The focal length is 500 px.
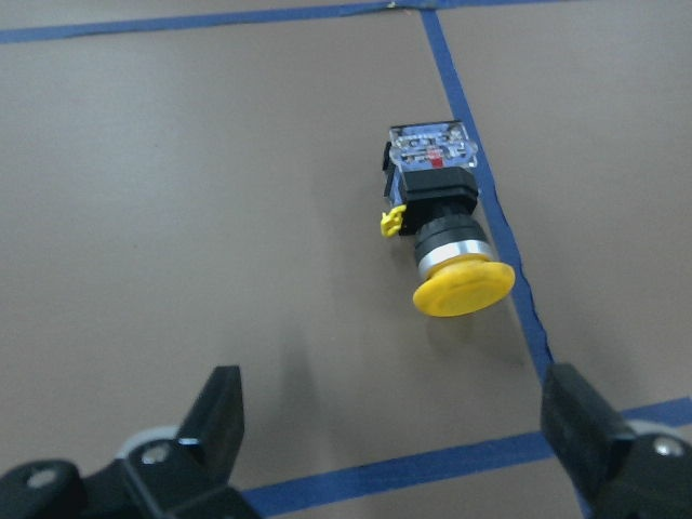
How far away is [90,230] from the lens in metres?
0.21

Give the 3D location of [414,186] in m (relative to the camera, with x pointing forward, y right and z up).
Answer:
(0.200, 0.026, 0.030)

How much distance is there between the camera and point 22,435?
0.17 metres

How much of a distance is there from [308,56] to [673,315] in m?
0.22

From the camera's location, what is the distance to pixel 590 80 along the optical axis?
0.913ft

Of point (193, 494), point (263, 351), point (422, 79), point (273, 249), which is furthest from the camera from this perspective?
point (422, 79)

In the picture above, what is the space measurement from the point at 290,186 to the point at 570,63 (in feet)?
0.58

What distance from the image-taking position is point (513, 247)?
8.86 inches

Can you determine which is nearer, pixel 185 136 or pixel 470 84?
pixel 185 136

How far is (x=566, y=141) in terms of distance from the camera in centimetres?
25.6

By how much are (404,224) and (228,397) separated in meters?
0.11

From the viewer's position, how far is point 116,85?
0.25 m

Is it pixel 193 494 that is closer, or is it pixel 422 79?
pixel 193 494

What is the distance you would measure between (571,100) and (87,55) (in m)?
0.26

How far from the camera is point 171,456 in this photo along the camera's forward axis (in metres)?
0.10

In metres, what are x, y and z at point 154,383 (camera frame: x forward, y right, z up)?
(0.186, -0.072, -0.045)

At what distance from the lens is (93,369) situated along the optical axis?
0.19 meters

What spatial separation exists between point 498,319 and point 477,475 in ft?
0.20

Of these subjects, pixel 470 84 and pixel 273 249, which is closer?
pixel 273 249

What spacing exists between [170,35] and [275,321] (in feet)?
0.57

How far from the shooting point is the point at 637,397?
19.7 centimetres

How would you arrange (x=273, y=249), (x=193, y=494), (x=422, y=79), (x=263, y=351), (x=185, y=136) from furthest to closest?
(x=422, y=79) → (x=185, y=136) → (x=273, y=249) → (x=263, y=351) → (x=193, y=494)

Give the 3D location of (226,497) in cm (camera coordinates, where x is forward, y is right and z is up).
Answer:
(8.3, -2.0, -3.9)
